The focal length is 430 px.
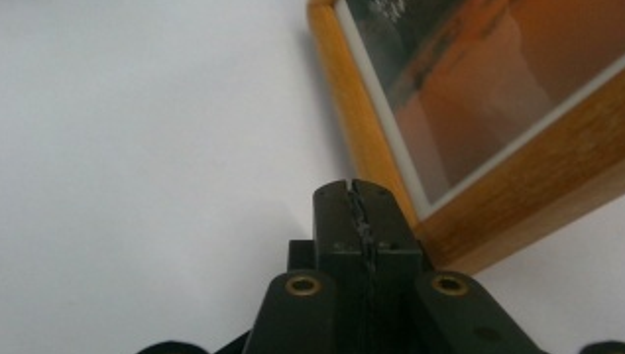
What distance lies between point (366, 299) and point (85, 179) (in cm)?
10.8

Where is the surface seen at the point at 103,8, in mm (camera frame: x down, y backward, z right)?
(-72, -184, -89)

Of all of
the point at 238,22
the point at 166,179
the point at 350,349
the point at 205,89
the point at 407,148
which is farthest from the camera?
the point at 238,22

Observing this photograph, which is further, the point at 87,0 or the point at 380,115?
the point at 87,0

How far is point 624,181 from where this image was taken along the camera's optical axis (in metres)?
0.079

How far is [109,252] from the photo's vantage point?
12.6cm

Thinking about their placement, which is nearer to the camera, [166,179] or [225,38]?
[166,179]

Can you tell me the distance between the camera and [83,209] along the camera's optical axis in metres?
0.134

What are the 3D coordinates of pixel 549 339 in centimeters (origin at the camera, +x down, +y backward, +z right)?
(4.5, -11.7, 6.6)

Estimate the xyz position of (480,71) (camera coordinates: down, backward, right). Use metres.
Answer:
(-0.026, -0.107, 0.042)

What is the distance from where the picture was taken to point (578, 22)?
8.7 cm

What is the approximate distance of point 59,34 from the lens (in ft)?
0.572

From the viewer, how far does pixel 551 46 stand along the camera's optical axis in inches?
3.62

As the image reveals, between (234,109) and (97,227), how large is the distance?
6.2 cm

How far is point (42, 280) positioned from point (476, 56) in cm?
13.4

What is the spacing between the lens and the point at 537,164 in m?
0.085

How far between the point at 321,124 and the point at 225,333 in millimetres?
79

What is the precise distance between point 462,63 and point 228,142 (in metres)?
0.080

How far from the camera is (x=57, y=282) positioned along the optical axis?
0.396 feet

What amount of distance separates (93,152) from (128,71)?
0.038 m

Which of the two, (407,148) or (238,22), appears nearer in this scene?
(407,148)

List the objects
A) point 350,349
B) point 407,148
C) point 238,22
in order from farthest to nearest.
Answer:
point 238,22 → point 407,148 → point 350,349

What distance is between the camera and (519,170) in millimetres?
88
